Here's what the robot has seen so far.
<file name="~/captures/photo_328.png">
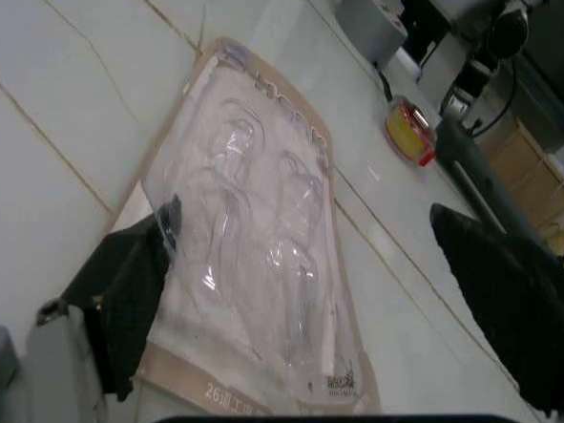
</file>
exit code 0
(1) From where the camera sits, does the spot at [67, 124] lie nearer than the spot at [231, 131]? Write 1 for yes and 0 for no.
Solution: 1
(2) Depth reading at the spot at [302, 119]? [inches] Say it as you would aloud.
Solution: nine inches
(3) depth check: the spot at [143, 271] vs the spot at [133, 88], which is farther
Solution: the spot at [133, 88]
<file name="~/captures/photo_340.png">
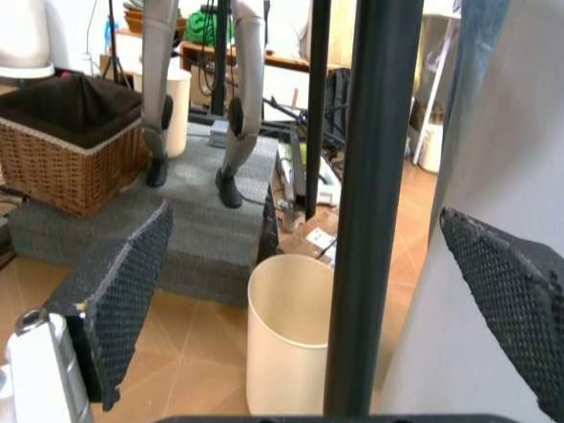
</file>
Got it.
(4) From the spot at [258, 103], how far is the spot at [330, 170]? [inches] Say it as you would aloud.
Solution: thirty-three inches
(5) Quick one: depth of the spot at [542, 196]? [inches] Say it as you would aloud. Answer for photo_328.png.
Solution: sixty-four inches
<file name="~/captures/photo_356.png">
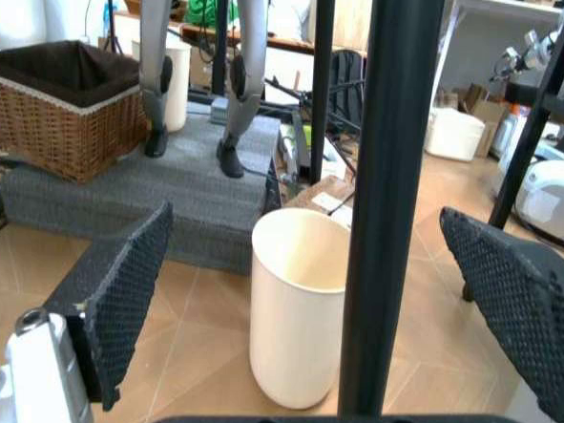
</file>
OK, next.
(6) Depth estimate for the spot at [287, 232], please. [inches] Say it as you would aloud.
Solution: twenty-seven inches
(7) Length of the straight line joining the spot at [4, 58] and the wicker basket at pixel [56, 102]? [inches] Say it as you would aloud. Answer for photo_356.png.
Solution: nine inches
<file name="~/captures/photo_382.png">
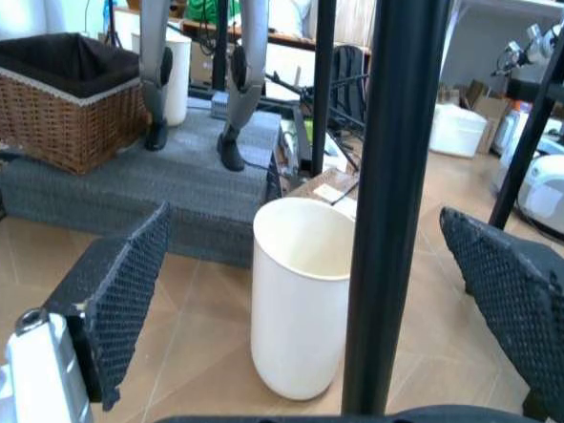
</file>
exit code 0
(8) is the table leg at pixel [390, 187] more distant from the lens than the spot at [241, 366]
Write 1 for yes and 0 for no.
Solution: 0
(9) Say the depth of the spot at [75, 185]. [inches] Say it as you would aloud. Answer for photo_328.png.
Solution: four inches
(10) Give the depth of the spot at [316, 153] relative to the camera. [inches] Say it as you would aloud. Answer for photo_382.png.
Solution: thirty-seven inches
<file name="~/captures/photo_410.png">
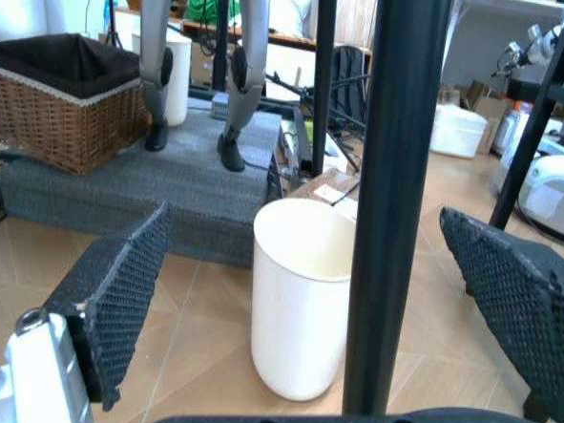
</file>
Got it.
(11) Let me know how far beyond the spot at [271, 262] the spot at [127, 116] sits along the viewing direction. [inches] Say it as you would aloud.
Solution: twenty-two inches
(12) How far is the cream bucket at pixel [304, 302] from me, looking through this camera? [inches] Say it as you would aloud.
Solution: twenty-one inches
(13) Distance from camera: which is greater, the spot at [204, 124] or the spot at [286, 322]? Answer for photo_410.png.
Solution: the spot at [204, 124]
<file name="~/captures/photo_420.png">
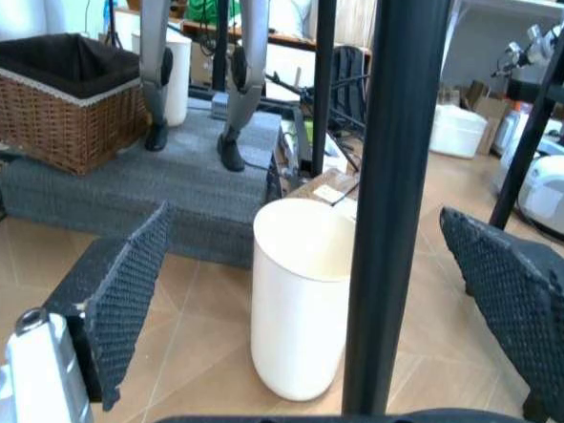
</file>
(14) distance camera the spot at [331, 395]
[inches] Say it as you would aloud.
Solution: twenty-six inches
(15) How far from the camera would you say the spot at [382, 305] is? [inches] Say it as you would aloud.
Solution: ten inches
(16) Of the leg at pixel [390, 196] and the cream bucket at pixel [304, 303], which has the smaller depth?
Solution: the leg
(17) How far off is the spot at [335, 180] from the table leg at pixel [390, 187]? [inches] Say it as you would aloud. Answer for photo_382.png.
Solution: twenty-eight inches
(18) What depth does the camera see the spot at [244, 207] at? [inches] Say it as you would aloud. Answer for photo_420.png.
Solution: thirty-seven inches
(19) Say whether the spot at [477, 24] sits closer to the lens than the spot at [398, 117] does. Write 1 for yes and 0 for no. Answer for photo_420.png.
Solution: 0
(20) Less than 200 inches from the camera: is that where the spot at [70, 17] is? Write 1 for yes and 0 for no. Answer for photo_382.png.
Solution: 1
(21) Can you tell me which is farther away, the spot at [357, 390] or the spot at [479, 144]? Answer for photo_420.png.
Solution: the spot at [479, 144]
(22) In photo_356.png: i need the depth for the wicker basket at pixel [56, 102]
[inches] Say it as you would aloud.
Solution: thirty-three inches
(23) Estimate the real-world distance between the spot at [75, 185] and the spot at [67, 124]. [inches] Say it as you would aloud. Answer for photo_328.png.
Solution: one inch
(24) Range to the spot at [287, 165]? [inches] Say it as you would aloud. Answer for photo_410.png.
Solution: sixty-one inches
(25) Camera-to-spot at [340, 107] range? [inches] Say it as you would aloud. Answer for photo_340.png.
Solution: seventy-seven inches
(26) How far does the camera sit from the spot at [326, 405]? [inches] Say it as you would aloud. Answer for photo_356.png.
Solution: twenty-six inches
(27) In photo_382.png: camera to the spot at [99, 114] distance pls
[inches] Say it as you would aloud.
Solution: thirty-six inches
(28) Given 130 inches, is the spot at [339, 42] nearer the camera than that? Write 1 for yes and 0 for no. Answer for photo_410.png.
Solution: 1
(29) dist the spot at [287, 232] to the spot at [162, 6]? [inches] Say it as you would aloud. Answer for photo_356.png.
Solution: twenty-four inches
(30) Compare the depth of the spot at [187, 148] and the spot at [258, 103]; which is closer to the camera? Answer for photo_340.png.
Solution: the spot at [258, 103]
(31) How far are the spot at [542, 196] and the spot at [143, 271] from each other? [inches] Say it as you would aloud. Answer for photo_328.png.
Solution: eighty-one inches
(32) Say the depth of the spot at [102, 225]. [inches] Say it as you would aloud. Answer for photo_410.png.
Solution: thirty-five inches
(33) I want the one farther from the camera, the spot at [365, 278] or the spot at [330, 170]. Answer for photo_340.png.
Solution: the spot at [330, 170]
